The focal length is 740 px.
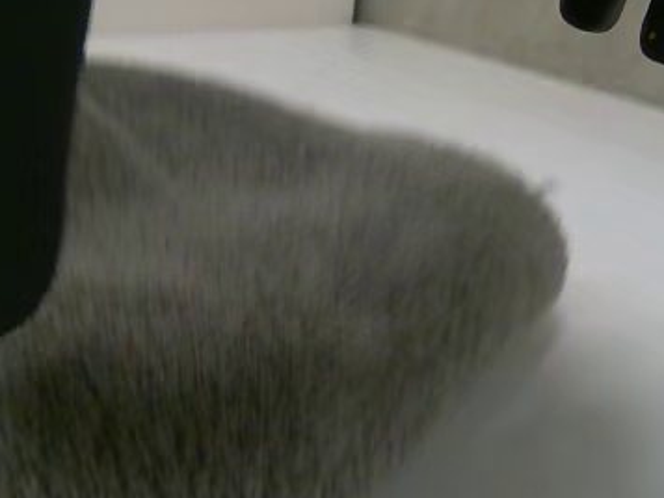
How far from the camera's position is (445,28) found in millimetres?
797

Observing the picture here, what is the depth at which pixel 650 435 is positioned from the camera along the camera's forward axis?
0.221 m

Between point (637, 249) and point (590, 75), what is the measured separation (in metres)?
0.380

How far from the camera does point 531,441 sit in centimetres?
21.5

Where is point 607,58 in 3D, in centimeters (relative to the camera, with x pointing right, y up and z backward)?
(25.3, 17.6, -65.7)

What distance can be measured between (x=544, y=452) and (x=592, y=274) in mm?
124

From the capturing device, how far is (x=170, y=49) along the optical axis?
0.649m

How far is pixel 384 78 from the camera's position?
615 mm

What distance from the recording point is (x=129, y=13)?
0.692 m

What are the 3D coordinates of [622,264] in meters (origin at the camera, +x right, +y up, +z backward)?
(0.131, -0.007, -0.326)

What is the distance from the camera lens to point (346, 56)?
27.37 inches

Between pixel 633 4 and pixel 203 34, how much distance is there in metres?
0.407

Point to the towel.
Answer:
(207,398)

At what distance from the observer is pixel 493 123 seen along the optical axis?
521 millimetres
